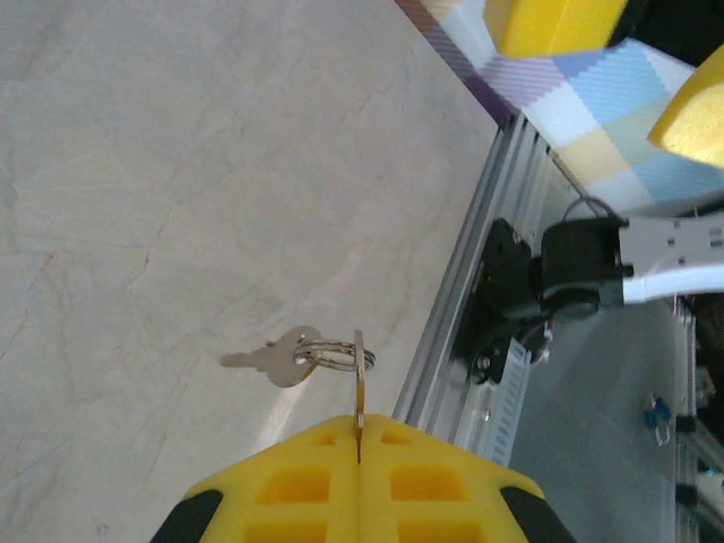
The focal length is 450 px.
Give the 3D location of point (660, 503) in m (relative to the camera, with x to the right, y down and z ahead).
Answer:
(0.435, 0.330, 0.629)

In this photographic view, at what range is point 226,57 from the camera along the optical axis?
1.231ft

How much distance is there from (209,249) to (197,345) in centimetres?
7.1

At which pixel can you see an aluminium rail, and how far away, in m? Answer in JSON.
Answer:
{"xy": [464, 283], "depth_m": 0.483}

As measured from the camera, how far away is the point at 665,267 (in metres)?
0.353

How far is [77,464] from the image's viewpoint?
0.820ft

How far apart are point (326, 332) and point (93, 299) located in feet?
0.562

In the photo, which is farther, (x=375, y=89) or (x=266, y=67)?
(x=375, y=89)

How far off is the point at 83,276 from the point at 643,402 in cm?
75.0

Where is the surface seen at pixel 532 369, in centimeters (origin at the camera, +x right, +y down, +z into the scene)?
(20.9, 11.4, 52.3)

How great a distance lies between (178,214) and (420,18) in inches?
18.96

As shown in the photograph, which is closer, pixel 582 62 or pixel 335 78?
pixel 335 78

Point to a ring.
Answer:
(335, 355)

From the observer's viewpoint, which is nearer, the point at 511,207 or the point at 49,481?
the point at 49,481

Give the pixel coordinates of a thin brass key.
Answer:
(360,379)

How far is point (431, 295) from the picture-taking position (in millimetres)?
453

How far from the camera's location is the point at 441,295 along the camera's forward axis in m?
0.461

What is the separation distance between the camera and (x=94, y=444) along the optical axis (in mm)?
257

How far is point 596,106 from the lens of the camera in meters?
0.614

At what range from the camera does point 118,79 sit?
315 millimetres
